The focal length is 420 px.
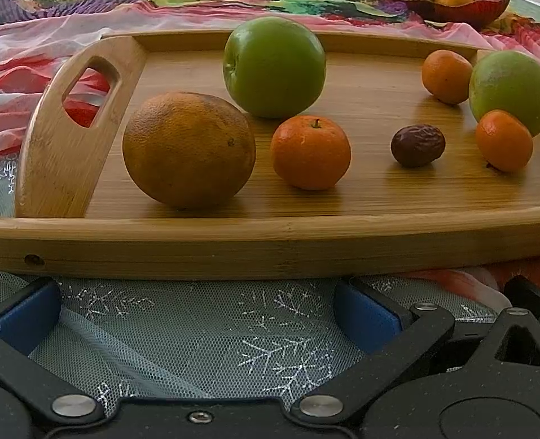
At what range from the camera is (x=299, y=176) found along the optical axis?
0.178 metres

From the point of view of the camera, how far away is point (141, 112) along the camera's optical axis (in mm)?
147

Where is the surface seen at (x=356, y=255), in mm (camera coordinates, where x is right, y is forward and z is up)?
(30, 145, -13)

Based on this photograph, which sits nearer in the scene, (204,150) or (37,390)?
(37,390)

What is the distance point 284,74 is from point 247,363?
145 millimetres

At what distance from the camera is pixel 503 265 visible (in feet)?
0.537

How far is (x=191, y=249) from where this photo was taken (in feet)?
0.443

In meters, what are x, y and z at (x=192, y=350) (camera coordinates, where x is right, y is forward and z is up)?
(-0.023, 0.127, -0.041)

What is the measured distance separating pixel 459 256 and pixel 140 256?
11.9 centimetres

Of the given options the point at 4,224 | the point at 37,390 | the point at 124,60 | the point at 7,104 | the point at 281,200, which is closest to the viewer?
the point at 37,390

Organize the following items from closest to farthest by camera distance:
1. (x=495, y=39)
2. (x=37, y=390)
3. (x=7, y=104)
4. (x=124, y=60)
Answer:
(x=37, y=390)
(x=7, y=104)
(x=124, y=60)
(x=495, y=39)

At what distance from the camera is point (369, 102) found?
26.4 centimetres

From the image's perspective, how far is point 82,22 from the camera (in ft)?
1.290

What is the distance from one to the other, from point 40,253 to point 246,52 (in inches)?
5.50

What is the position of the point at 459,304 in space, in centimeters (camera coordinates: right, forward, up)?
(7.3, 14.7, -3.3)

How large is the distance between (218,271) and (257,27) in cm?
13.3

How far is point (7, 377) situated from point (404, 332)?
0.081 meters

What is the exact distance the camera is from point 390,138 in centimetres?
22.9

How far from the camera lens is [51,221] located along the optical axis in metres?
0.130

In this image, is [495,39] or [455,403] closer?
[455,403]

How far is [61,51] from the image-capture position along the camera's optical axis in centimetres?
32.9

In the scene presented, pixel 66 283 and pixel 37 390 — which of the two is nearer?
pixel 37 390
